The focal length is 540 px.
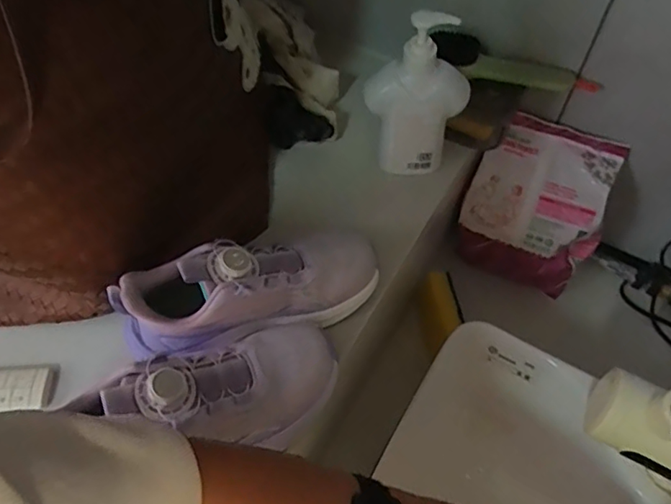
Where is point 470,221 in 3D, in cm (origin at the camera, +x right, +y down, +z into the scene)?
(17.2, -3.9, 68.2)

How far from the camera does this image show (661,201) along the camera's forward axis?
64.2 cm

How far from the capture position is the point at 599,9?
52.8 centimetres

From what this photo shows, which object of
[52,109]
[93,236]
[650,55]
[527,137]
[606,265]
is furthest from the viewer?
[606,265]

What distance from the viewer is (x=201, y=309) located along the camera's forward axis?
0.424 metres

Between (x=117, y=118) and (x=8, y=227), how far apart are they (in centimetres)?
11.1

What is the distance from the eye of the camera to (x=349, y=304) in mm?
498

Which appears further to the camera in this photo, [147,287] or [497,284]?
[497,284]

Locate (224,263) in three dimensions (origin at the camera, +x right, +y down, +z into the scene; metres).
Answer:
(-0.088, 0.009, 0.427)

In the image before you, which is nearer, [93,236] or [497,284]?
[93,236]

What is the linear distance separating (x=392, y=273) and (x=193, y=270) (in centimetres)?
20.7

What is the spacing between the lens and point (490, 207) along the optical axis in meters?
0.680

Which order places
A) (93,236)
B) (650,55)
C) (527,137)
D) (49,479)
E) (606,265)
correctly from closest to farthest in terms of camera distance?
(49,479)
(93,236)
(650,55)
(527,137)
(606,265)

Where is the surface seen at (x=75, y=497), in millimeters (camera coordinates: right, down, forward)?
(-115, 108, 236)

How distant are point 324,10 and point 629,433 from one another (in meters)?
0.599

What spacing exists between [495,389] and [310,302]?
9.78 inches

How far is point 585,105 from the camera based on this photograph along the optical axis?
60.8 centimetres

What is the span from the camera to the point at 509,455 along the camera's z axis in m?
0.590

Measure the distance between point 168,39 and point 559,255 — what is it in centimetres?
52.3

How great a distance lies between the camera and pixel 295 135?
59.9cm

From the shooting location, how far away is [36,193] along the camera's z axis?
37.1 cm

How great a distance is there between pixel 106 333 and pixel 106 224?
13.6 centimetres

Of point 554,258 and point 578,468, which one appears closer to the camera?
point 578,468
